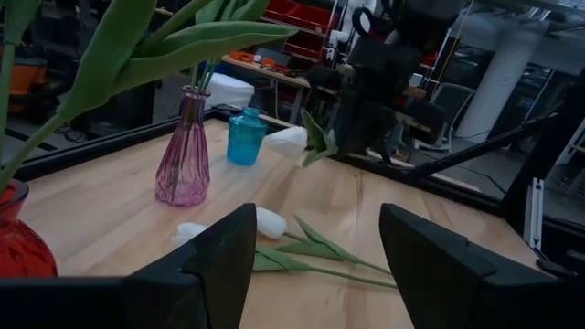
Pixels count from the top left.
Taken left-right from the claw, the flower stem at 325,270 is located 2.4 cm right.
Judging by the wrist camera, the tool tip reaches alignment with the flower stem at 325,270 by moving down.
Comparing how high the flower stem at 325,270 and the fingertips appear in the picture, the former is lower.
